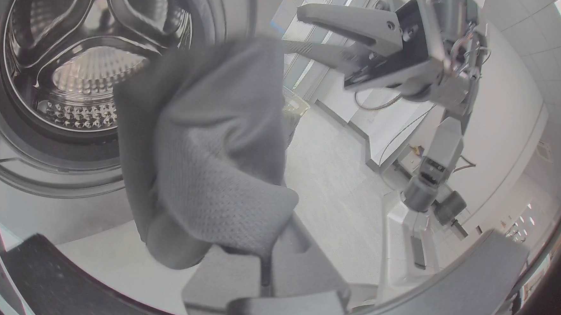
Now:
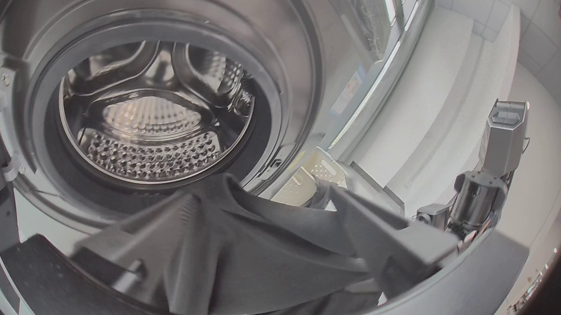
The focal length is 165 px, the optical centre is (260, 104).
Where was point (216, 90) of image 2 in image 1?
[161, 30]
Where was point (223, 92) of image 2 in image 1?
[170, 31]
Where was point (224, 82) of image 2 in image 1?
[171, 22]
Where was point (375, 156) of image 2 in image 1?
[338, 93]
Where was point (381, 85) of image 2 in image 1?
hidden
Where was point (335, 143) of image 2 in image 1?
[298, 84]
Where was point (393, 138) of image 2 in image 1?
hidden
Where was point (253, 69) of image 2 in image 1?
out of view
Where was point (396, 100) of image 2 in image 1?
hidden
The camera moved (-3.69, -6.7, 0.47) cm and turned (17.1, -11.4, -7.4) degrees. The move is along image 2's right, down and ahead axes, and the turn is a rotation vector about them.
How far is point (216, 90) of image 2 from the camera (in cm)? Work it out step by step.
Same point in image 1: (161, 30)
Lens distortion: too large to triangulate
Depth by eye ≈ 51.6 cm
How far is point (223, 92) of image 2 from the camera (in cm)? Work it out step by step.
Same point in image 1: (170, 31)
Lens distortion: too large to triangulate
Depth by eye ≈ 54.0 cm
